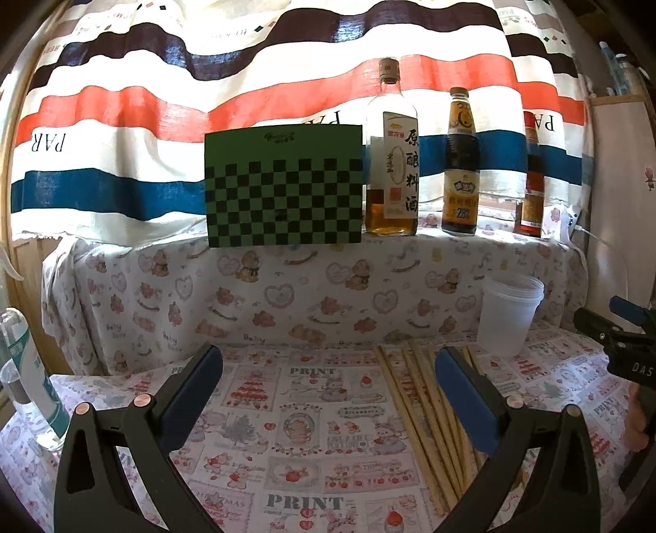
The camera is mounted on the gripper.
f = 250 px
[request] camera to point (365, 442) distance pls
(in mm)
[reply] 179 mm
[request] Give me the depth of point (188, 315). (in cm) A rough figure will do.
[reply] 30 cm
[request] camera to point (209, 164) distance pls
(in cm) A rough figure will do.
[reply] 23 cm
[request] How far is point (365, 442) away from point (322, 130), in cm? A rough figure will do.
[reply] 30 cm
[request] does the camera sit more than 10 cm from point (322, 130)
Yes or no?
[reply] Yes
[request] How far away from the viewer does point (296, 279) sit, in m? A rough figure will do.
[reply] 0.30 m
